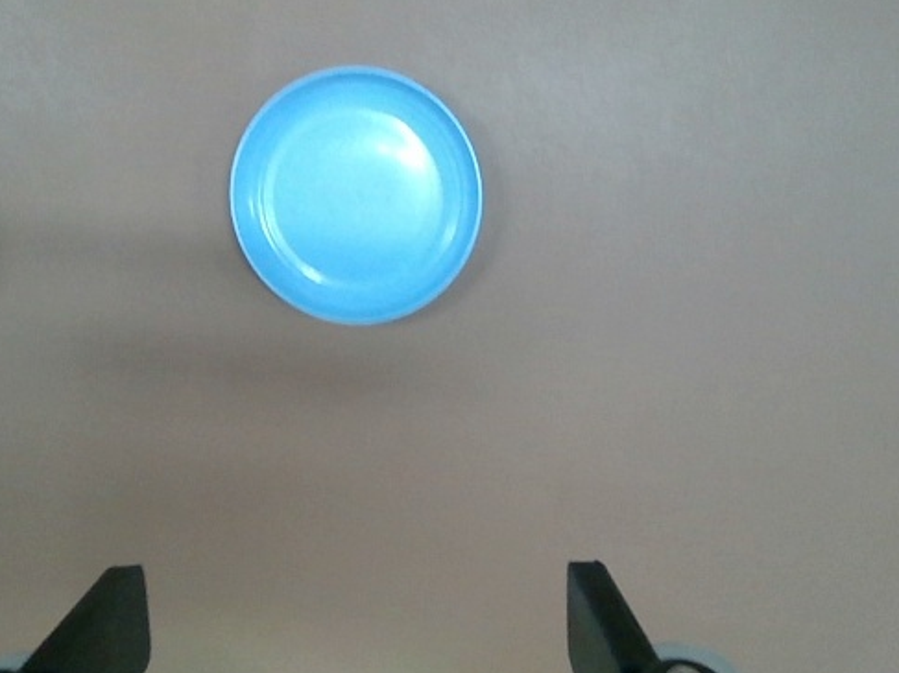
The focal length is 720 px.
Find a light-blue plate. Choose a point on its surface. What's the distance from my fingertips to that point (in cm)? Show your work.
Where the fingertips would meet: at (358, 576), depth ~ 16.4 cm
Light-blue plate: at (357, 185), depth ~ 57.3 cm
Forward = object depth - fingertip depth = 57.3 - 16.4 = 40.9 cm
Right of the fingertips ~ -2.8 cm
Down from the fingertips ~ -16.5 cm
Straight-line distance = sqrt(forward**2 + right**2 + down**2) = sqrt(40.9**2 + (-2.8)**2 + (-16.5)**2) = 44.2 cm
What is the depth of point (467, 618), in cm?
64.7
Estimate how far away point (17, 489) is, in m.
0.64
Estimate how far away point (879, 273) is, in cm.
57.1
